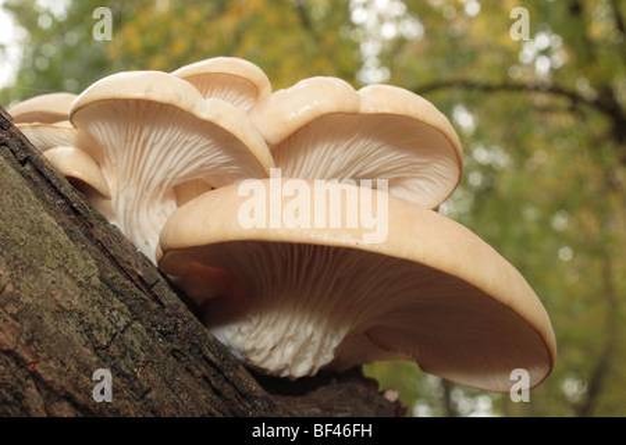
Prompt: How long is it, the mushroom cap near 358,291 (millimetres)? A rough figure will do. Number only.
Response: 116

